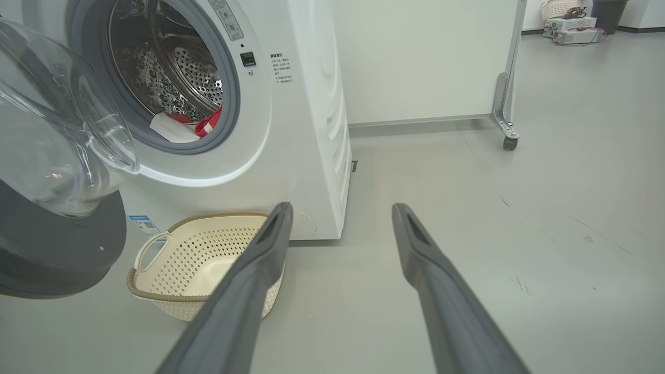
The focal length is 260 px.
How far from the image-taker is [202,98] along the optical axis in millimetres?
736

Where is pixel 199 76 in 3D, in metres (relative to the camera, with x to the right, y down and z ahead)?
(-0.389, -0.379, 0.725)

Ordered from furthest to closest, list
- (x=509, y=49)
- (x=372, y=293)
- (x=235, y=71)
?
1. (x=509, y=49)
2. (x=372, y=293)
3. (x=235, y=71)

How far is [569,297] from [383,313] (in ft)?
1.14

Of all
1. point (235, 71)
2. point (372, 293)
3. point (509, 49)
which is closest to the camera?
point (235, 71)

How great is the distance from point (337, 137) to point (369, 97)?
1.391 feet

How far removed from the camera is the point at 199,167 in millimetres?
556

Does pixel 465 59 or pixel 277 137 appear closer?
pixel 277 137

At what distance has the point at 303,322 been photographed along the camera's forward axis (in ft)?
1.66

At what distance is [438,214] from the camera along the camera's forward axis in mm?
680

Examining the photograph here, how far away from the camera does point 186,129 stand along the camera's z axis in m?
0.56

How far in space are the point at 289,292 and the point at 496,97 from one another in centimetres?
96.7

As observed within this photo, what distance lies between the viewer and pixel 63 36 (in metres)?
0.43

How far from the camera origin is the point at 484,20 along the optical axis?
2.556 ft

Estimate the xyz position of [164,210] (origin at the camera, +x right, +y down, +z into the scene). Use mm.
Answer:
(-425, 8, 632)

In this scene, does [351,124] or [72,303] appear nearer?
[72,303]

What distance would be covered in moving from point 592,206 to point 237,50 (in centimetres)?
86.8

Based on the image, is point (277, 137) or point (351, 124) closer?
point (277, 137)

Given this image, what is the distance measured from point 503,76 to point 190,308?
1.14m

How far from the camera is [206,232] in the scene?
2.060 feet

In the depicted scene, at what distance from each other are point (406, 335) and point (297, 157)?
15.32 inches

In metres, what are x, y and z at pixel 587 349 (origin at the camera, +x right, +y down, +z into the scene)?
(0.411, 0.231, 0.387)

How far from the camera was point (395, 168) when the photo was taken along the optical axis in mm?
890
